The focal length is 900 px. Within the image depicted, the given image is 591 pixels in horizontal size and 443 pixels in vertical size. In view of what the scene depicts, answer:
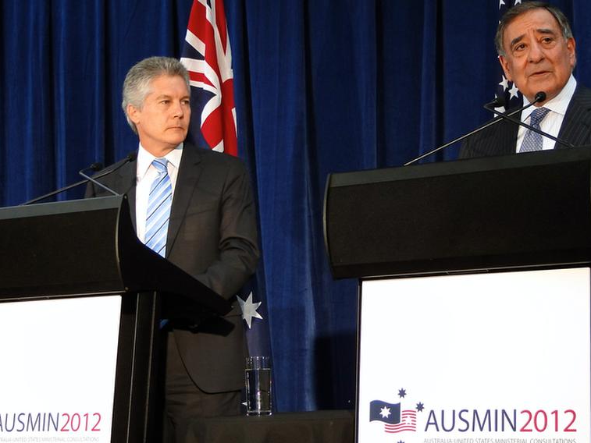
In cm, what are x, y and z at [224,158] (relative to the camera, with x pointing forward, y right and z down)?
(315, -25, -22)

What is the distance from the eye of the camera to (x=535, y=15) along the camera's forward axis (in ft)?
9.04

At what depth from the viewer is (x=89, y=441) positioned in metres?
1.98

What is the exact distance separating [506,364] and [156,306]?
33.1 inches

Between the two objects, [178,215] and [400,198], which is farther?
[178,215]

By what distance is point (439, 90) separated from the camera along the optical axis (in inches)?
154

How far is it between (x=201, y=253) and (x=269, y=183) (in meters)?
1.18

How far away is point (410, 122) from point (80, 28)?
1.78 meters

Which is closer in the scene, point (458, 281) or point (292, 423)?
point (458, 281)

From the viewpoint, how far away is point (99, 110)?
173 inches

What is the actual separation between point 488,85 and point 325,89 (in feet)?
2.41

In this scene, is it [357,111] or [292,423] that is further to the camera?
[357,111]

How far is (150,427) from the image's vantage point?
6.71ft

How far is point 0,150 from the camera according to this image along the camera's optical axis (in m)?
4.59

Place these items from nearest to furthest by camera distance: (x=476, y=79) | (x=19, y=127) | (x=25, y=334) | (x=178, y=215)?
1. (x=25, y=334)
2. (x=178, y=215)
3. (x=476, y=79)
4. (x=19, y=127)

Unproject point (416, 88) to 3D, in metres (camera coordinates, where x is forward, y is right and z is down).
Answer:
(3.98, 0.54, -0.59)

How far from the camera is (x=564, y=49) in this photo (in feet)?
8.89

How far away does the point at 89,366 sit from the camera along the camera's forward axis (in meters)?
2.05

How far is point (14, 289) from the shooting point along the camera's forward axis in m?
2.15

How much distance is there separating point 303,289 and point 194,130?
879 millimetres

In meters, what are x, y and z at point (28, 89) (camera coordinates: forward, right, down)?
(4.56, -1.34, -0.67)

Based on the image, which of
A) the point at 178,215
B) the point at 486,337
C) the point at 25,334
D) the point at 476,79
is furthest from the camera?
the point at 476,79

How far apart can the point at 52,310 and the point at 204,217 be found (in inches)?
35.3
